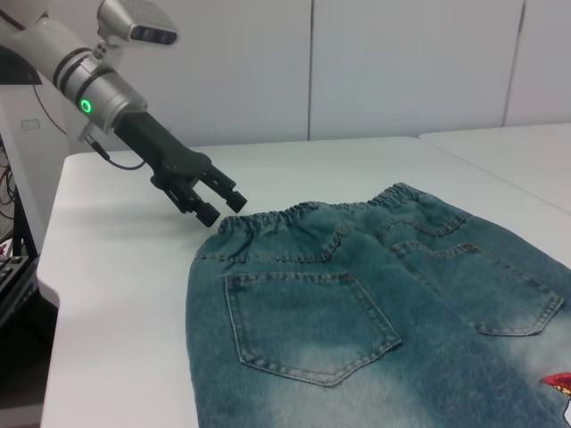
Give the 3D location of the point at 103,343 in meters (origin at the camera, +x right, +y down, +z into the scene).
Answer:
(-0.139, 0.095, 0.403)

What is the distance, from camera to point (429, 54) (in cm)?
94.0

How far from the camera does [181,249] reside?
0.55 metres

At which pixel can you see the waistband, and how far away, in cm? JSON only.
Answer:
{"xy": [294, 214], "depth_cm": 58.5}

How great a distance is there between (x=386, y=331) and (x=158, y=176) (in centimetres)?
26.8

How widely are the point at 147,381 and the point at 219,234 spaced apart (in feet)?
0.70

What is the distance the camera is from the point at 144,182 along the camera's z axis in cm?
73.7

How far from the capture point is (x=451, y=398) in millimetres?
349

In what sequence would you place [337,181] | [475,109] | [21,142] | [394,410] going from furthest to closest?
[21,142], [475,109], [337,181], [394,410]

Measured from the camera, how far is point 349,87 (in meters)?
0.93

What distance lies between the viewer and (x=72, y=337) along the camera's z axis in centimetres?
41.1

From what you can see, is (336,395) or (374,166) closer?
(336,395)

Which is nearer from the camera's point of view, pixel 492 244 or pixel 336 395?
pixel 336 395

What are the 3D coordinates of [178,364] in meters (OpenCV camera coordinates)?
(-0.079, 0.105, 0.383)

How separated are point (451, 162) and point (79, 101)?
1.807ft

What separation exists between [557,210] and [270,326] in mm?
421

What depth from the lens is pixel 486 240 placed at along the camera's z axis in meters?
0.56

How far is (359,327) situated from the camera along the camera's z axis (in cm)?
41.9
